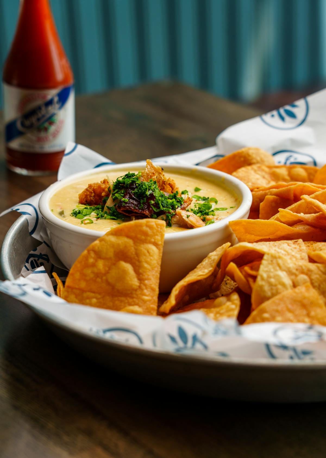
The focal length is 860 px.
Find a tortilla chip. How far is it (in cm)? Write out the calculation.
Location: (120, 269)
Edge pixels: (75, 302), (165, 231)
Size in pixels = √((165 − 75)² + (302 − 231)²) = 115 px
Real size ≈ 5.8 cm
Distance from the camera = focal length × real size ÷ size in pixels = 860 × 5.8 ÷ 115 = 43.4 cm
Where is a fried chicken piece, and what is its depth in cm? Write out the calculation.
Location: (159, 178)
Edge pixels: (146, 167), (178, 192)
Size in pixels = √((178 − 146)² + (192 − 167)²) = 41 px
Real size ≈ 2.4 cm
Distance from the camera = focal length × real size ÷ size in pixels = 860 × 2.4 ÷ 41 = 50.3 cm
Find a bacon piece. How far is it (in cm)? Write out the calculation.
Location: (135, 205)
Edge pixels: (120, 200), (153, 211)
Size in pixels = √((153 − 120)² + (211 − 200)²) = 35 px
Real size ≈ 1.9 cm
Distance from the camera = focal length × real size ÷ size in pixels = 860 × 1.9 ÷ 35 = 46.7 cm
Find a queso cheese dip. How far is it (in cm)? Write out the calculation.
Location: (183, 182)
Edge pixels: (49, 204), (237, 200)
Size in pixels = √((237 − 49)² + (204 − 200)²) = 188 px
Real size ≈ 11.4 cm
Distance from the camera = focal length × real size ÷ size in pixels = 860 × 11.4 ÷ 188 = 52.1 cm
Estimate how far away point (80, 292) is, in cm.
43.4
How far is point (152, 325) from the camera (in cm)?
38.7
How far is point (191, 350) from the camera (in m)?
0.38
